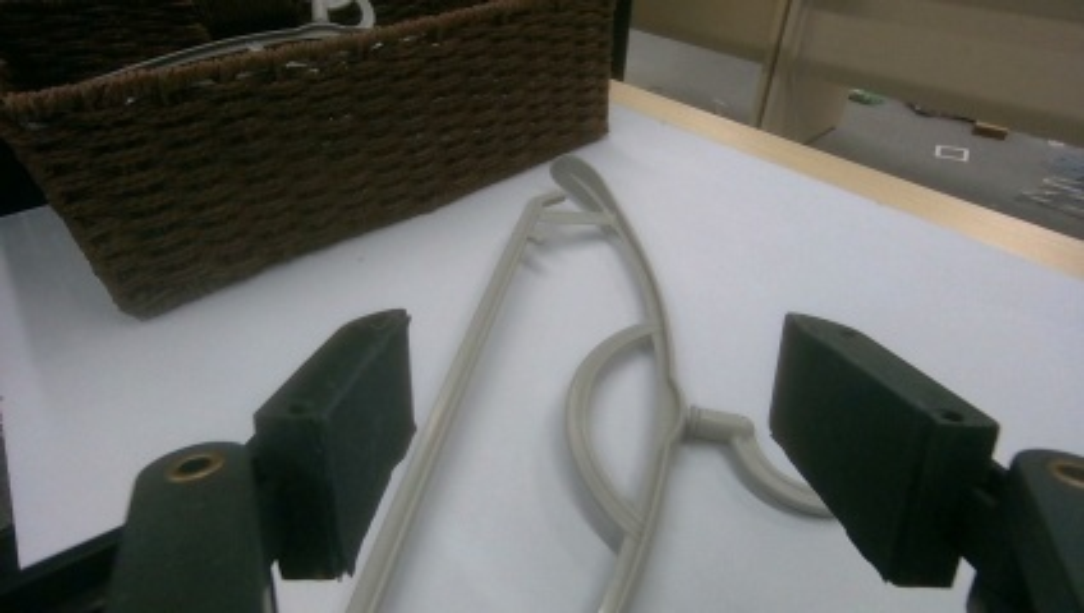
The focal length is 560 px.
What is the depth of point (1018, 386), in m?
0.263
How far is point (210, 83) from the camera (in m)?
0.275
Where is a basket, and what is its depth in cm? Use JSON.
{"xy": [216, 164], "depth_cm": 29.3}
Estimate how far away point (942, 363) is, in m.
0.275
